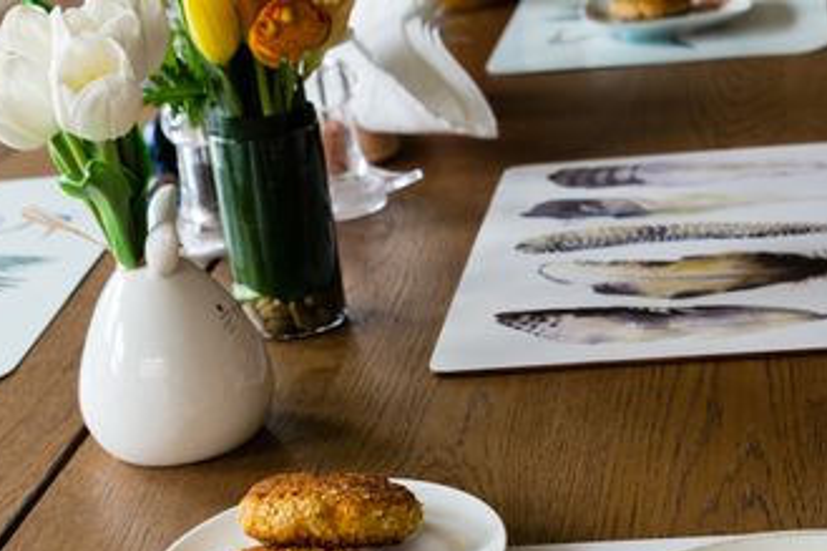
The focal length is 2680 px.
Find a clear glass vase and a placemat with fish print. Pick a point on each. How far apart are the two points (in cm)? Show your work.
Clear glass vase: pixel (277, 222), depth ≈ 151.6 cm
Placemat with fish print: pixel (702, 260), depth ≈ 159.4 cm
Gap in the image plane ≈ 24.6 cm
Depth gap = 159.4 − 151.6 = 7.8 cm
Total distance = √(gap in the image plane² + depth gap²) = √(24.6² + 7.8²) = 25.8 cm
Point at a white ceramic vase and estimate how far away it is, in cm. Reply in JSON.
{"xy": [172, 361], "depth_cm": 139.6}
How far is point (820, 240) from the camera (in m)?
1.606
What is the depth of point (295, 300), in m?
1.550
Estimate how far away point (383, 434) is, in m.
1.422
